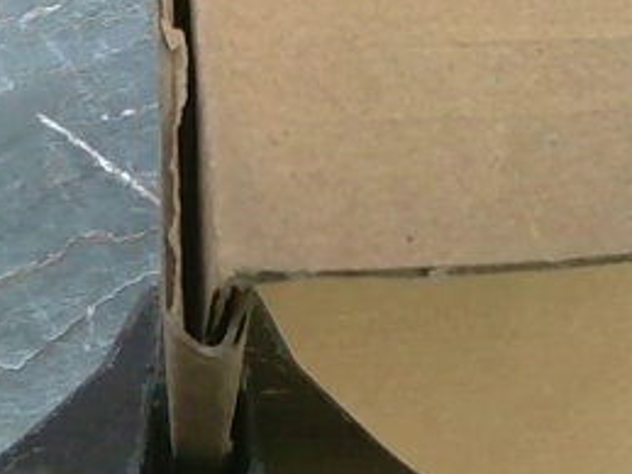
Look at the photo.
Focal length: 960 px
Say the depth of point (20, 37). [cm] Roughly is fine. It's roughly 28 cm from the lens.
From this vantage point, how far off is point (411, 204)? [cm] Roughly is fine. Depth: 9 cm.
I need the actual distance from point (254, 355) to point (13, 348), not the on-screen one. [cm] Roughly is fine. They're about 16 cm apart.
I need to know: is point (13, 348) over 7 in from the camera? yep
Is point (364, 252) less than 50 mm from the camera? nope
